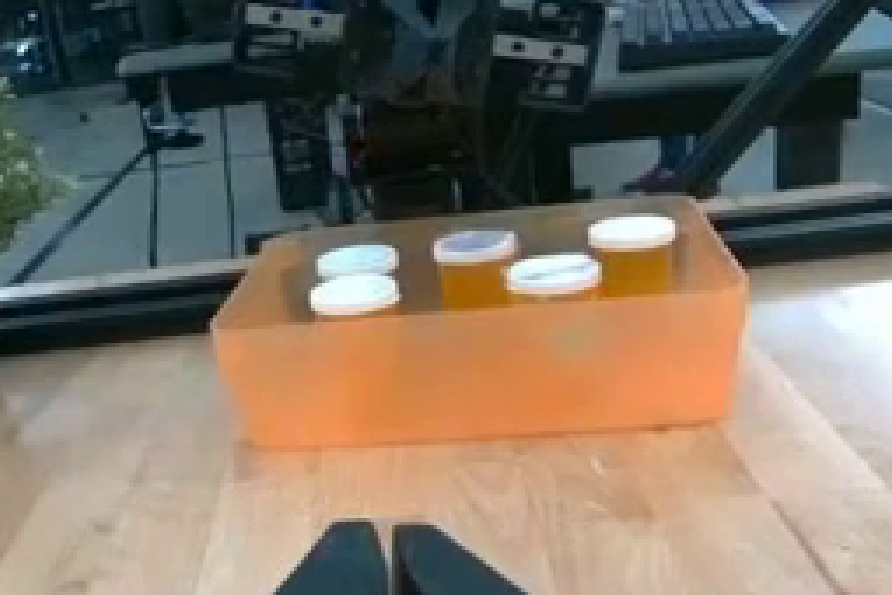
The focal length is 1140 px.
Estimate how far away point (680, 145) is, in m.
1.088
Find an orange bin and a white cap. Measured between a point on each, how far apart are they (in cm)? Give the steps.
Orange bin: pixel (428, 372), depth ≈ 53.5 cm
White cap: pixel (358, 295), depth ≈ 56.8 cm
Difference in the image plane ≈ 4.9 cm
Depth difference = 56.8 - 53.5 = 3.3 cm
Distance = √(difference in the image plane² + depth difference²) = √(4.9² + 3.3²) = 5.9 cm
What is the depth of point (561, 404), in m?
0.532
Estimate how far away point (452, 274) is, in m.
0.611
